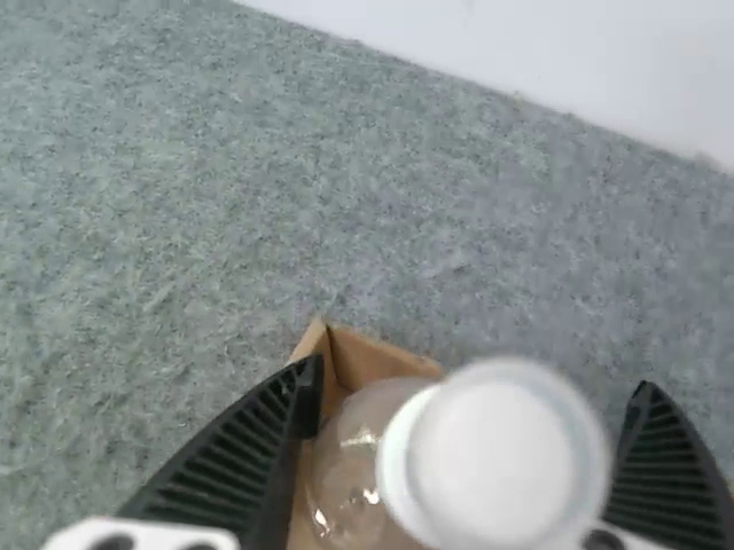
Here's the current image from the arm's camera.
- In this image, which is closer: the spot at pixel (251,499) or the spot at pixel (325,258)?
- It looks like the spot at pixel (251,499) is nearer.
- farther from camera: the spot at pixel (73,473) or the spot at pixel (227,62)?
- Farther: the spot at pixel (227,62)
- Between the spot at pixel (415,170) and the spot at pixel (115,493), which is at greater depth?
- The spot at pixel (415,170).
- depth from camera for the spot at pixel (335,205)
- About 27.2 cm.
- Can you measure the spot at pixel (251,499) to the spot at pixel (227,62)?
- 30.2 cm
